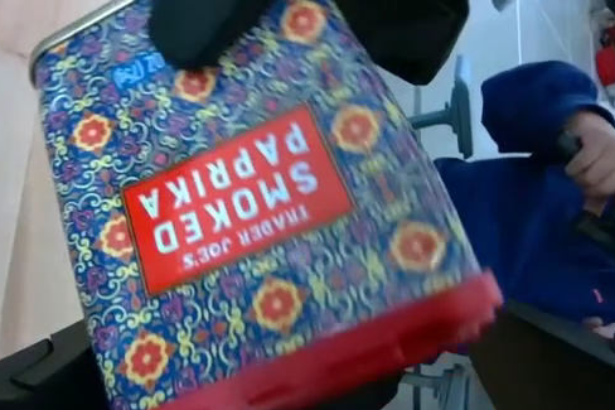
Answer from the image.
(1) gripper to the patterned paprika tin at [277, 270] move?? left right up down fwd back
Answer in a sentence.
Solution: You'd move 0.4 inches left, 1.1 inches up and 1.6 inches back.
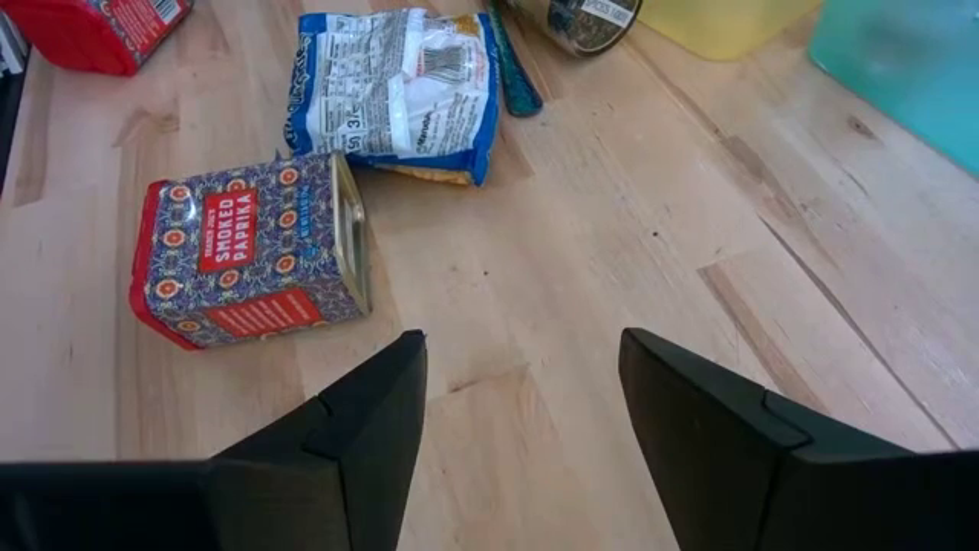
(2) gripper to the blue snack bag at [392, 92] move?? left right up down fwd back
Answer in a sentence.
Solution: You'd move 2.2 inches left, 2.1 inches up and 6.3 inches forward.
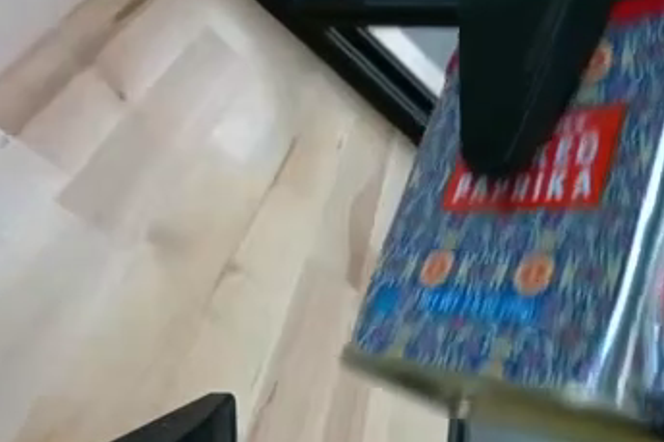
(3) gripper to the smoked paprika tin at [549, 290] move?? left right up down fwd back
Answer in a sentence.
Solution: You'd move 0.5 inches right, 0.9 inches up and 0.0 inches back.
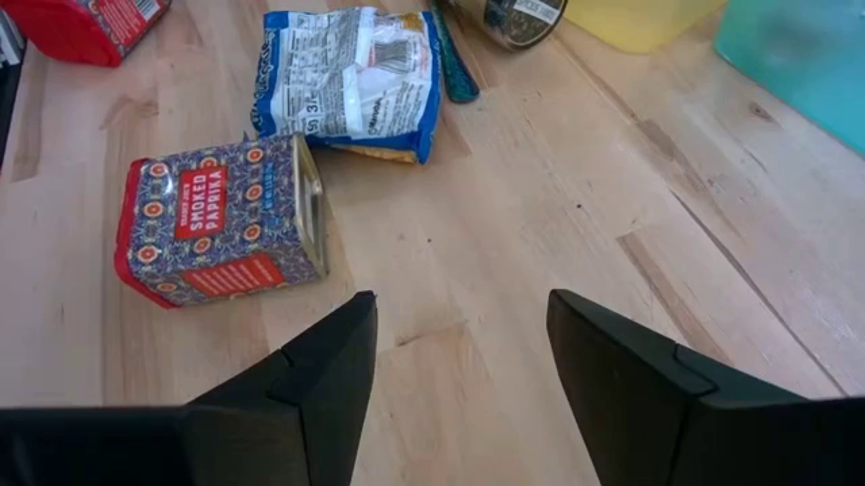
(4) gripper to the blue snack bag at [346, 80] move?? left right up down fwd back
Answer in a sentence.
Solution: You'd move 2.2 inches left, 2.1 inches up and 6.3 inches forward.
